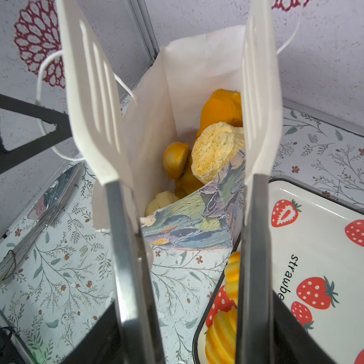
Input: Along the gripper's pointing direction, how far is the fingertip plane from the fake bread at pixel [216, 148], in centimeters? Roughly is fine.
Output: 18cm
Input: left or right to line up w/ the fake bread at pixel [216, 148]?
Output: right
